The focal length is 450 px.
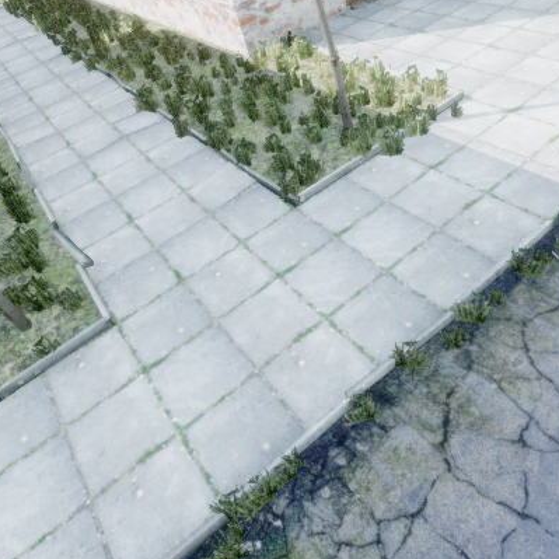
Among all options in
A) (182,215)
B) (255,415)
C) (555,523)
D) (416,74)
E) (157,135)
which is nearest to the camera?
(555,523)

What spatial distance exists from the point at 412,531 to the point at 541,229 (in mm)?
3748

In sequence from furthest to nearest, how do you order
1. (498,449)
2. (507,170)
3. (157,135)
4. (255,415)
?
(157,135), (507,170), (255,415), (498,449)

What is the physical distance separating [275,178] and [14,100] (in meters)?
10.0

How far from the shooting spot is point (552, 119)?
22.2 feet

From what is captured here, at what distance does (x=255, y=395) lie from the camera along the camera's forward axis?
16.2ft

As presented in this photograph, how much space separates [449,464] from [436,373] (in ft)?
2.98

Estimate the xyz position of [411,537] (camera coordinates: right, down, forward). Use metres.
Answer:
(1.10, 2.11, 3.67)

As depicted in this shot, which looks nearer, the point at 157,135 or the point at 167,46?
the point at 157,135

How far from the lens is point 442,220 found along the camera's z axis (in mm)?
5926

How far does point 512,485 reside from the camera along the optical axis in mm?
3679

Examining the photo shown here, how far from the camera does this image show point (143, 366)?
565 cm

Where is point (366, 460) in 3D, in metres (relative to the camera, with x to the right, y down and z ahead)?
(0.83, 1.67, 4.17)

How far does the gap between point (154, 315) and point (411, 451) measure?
370cm

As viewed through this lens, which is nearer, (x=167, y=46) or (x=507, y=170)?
(x=507, y=170)

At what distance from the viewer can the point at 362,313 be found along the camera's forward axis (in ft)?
17.3

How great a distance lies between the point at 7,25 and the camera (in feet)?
67.2

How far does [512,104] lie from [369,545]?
7.19 meters

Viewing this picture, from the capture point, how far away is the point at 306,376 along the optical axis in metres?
4.93

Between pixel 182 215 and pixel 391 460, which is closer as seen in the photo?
pixel 391 460

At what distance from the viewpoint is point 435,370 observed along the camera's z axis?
4.54 m

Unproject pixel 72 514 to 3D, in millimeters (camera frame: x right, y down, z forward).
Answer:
(-1950, 2246, 4661)

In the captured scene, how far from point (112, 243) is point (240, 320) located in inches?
119
